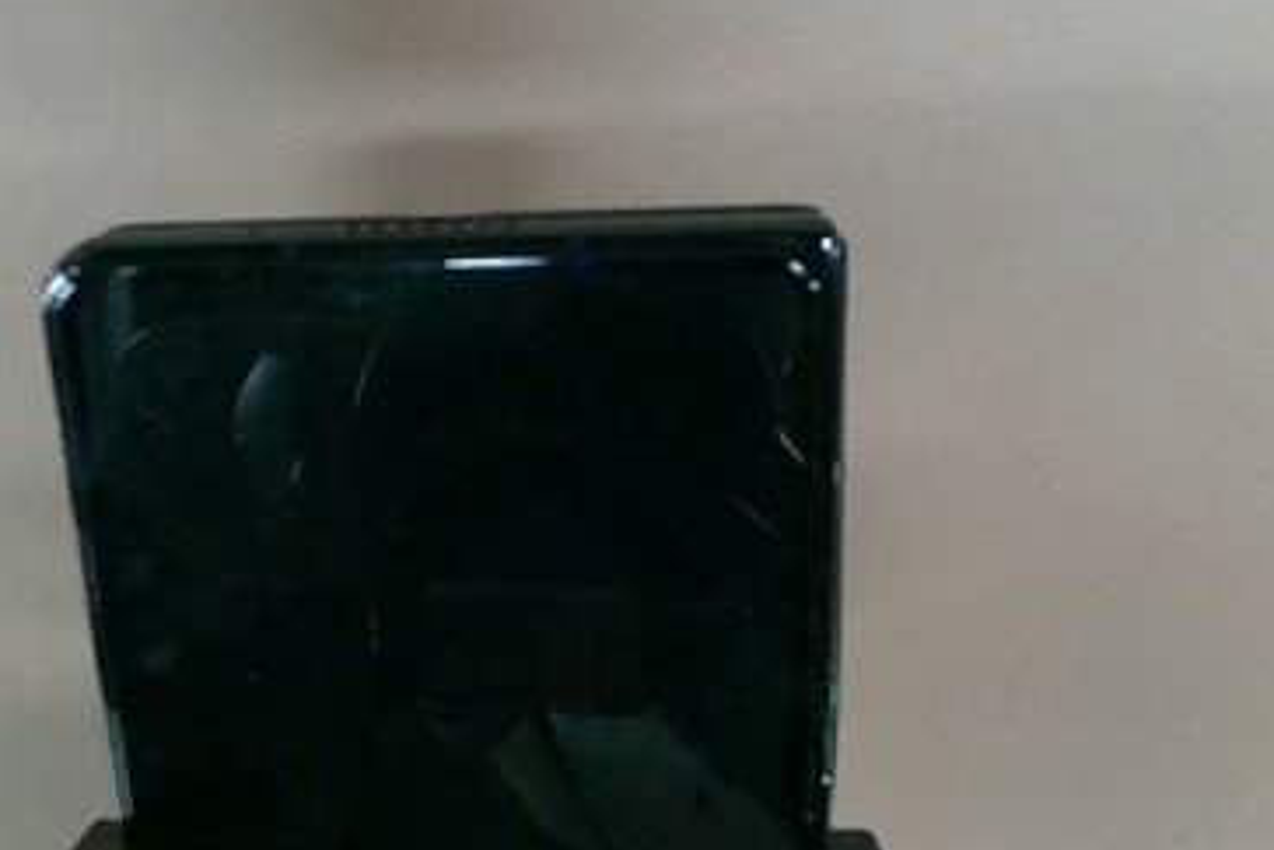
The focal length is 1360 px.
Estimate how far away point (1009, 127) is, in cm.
21.8
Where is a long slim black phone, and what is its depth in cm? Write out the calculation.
Location: (460, 505)
Opposite edges: (106, 699), (834, 699)
Size in the image = 834 − 106 = 728 px
True size ≈ 7.0 cm
Distance from the camera = focal length × true size ÷ size in the image = 1360 × 7.0 ÷ 728 = 13.1 cm
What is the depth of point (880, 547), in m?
0.25
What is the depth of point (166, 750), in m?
0.13
